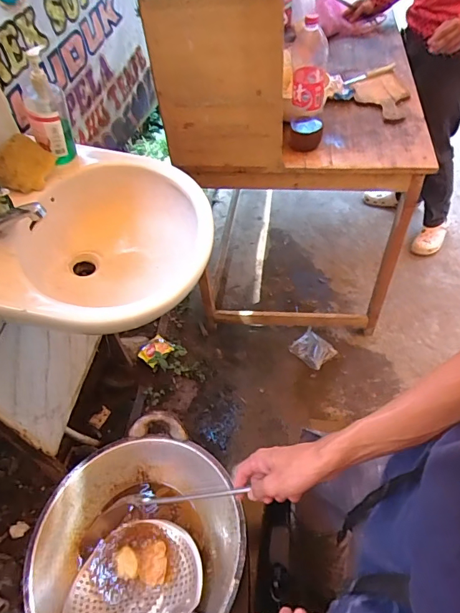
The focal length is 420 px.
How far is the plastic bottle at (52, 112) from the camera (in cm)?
75.5
